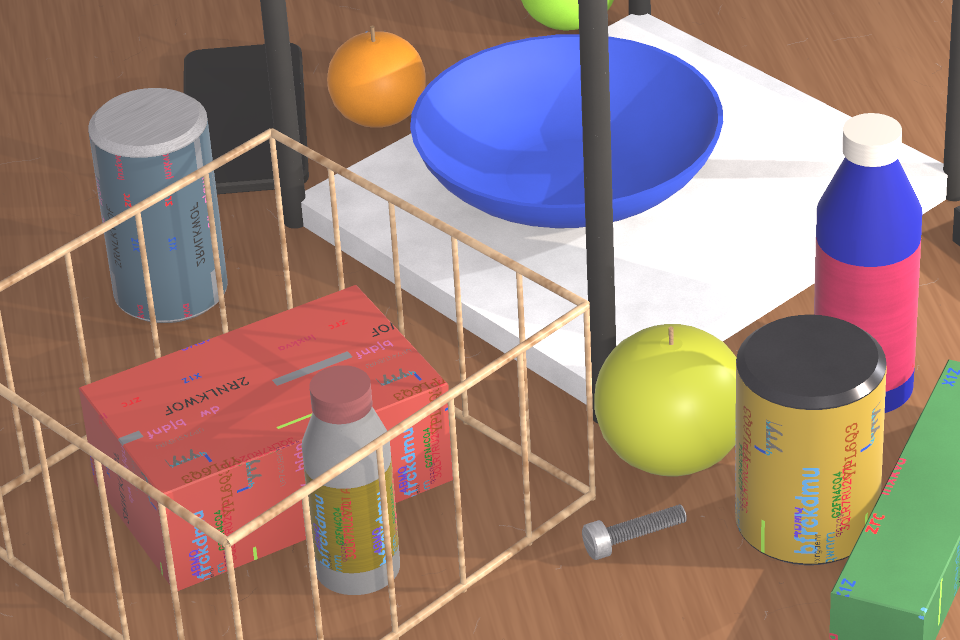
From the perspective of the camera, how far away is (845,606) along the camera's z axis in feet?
4.770

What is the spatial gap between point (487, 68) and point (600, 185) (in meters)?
0.304

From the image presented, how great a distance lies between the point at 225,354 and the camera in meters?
1.577

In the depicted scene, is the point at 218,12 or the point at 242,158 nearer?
the point at 242,158

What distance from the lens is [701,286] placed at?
1685 mm

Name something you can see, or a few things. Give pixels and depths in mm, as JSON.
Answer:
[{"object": "bottle", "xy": [353, 490], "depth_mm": 1479}]

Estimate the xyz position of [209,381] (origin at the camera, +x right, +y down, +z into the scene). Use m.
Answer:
(-0.141, 0.032, 1.560)

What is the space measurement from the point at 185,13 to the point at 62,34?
8.2cm

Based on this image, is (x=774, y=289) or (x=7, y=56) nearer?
(x=774, y=289)

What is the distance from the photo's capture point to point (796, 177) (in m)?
1.765

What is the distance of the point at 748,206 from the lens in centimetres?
174.4

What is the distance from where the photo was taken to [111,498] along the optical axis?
1580 millimetres

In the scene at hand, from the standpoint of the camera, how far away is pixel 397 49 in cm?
183.3

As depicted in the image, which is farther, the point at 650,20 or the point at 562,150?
the point at 650,20

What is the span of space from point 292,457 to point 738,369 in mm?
231

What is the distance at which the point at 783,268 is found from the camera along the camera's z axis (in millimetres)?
1695

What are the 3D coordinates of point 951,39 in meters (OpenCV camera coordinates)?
(0.268, -0.160, 1.707)

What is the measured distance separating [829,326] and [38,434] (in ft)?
1.296
